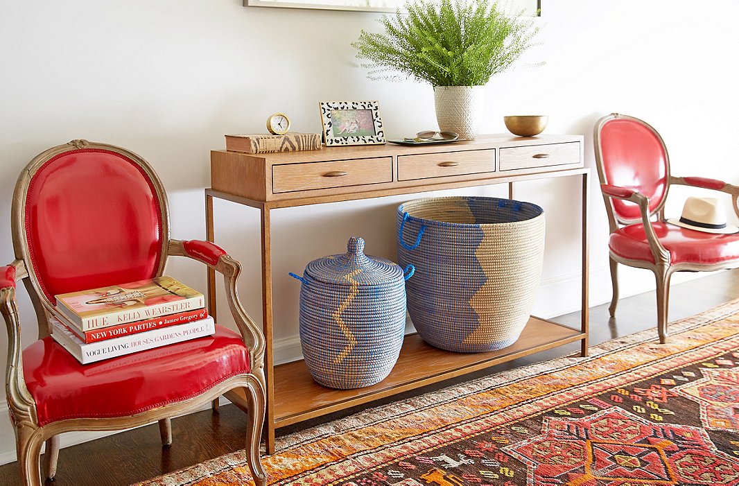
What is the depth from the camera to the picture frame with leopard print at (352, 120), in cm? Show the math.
Edges: (321, 123), (382, 123)
Real span across the line of sight ≈ 21.0 cm
Span in the image = 382 − 321 = 61 px
Focal length ≈ 720 px
Distance = focal length × real span / span in the image = 720 × 21.0 / 61 = 247.9 cm
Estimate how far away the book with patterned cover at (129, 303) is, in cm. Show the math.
Edges: (61, 314), (197, 291)
Real span across the line of sight ≈ 35.0 cm
Span in the image = √((197 − 61)² + (314 − 291)²) = 138 px
Distance = focal length × real span / span in the image = 720 × 35.0 / 138 = 182.6 cm
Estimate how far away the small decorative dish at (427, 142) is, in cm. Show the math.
Edges: (388, 142), (458, 140)
Real span across the line of sight ≈ 23.9 cm
Span in the image = √((458 − 388)² + (142 − 140)²) = 70 px
Distance = focal length × real span / span in the image = 720 × 23.9 / 70 = 245.8 cm
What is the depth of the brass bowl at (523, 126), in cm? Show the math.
Edges: (504, 123), (547, 123)
Real span across the line of sight ≈ 16.8 cm
Span in the image = 547 − 504 = 43 px
Distance = focal length × real span / span in the image = 720 × 16.8 / 43 = 281.3 cm
